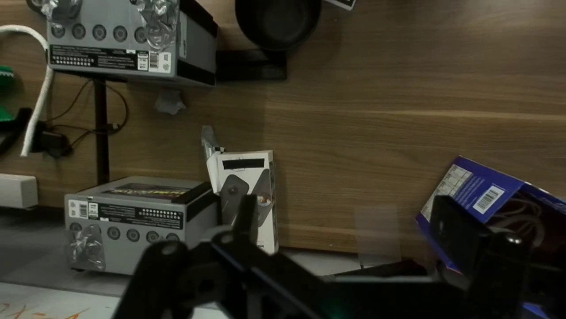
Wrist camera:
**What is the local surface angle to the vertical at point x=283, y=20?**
88 deg

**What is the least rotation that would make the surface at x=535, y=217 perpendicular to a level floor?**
84 deg

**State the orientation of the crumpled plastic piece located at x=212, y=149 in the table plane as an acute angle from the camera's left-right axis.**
67 deg

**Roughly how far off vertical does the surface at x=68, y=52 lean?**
89 deg

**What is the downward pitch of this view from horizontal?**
79 deg

